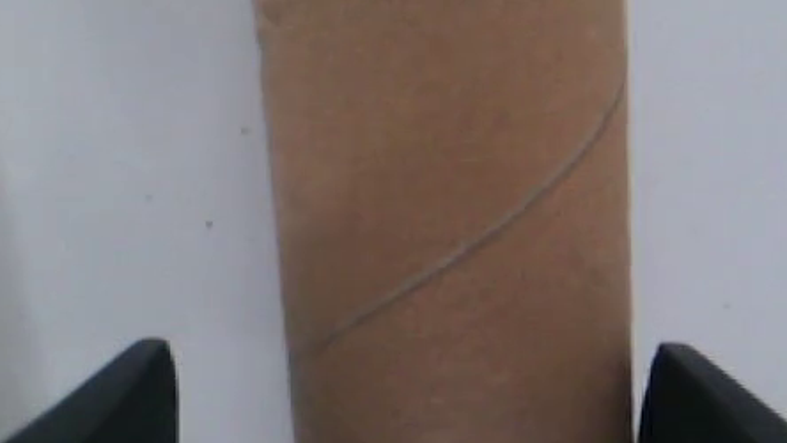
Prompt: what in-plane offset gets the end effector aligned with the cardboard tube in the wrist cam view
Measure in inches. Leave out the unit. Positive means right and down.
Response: 0.1, -2.1

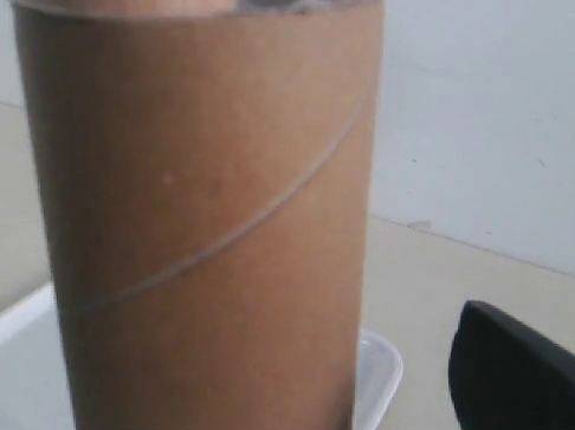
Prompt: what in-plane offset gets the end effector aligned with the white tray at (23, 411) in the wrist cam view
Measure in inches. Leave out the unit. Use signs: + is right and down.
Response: -4.7, 7.2

